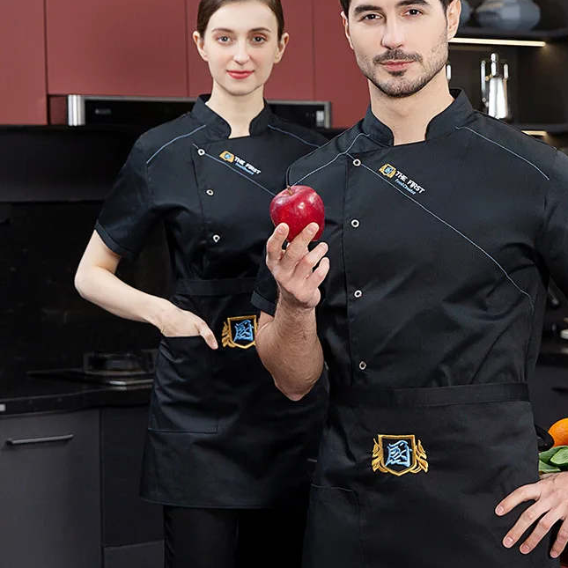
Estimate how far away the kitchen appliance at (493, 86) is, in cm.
454.3
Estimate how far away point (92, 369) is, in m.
3.46
